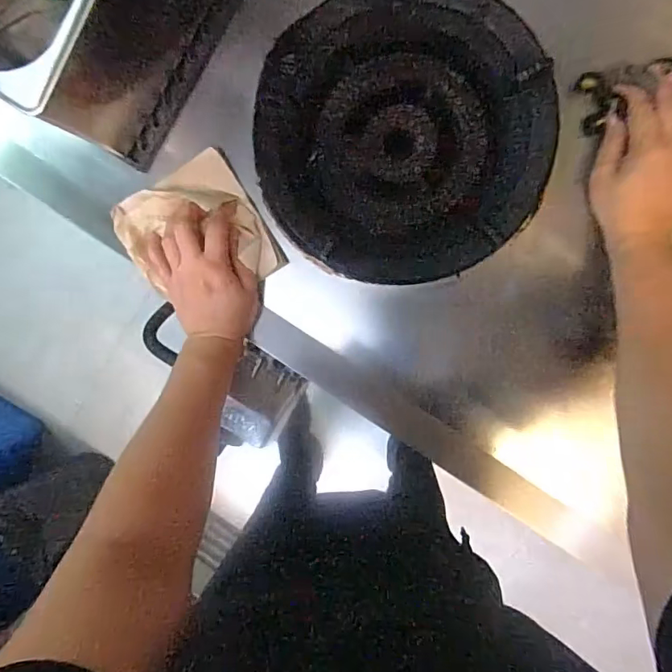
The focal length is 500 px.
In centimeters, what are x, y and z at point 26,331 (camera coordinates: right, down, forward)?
(-95.3, -1.4, 149.9)

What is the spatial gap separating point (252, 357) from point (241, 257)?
12.0 cm

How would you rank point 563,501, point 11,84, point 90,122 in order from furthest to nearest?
point 563,501 → point 90,122 → point 11,84

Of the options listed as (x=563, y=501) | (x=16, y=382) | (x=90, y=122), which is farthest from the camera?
(x=16, y=382)

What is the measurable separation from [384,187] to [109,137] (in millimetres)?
269

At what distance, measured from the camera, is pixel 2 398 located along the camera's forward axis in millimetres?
1437

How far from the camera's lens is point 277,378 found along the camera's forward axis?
0.554 m

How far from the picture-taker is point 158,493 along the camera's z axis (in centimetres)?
36.5

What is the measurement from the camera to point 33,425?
131.1 cm

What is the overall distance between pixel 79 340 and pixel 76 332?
25 millimetres

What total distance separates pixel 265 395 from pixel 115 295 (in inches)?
46.63

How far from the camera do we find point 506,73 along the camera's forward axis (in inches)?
18.53

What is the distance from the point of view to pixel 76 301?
1.525 meters

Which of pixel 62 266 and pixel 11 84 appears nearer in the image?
pixel 11 84

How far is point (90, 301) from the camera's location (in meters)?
1.529

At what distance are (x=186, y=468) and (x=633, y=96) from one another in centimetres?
49.4

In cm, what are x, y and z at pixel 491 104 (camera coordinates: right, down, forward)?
(14.9, -22.6, 48.2)

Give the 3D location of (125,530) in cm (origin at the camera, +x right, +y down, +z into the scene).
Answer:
(-14.0, 12.8, 32.9)

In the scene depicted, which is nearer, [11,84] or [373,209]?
[11,84]

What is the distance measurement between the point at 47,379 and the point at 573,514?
150.8 cm

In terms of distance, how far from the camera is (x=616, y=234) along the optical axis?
1.415ft

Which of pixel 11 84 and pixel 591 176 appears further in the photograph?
pixel 591 176

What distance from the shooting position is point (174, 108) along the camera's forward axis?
19.46 inches
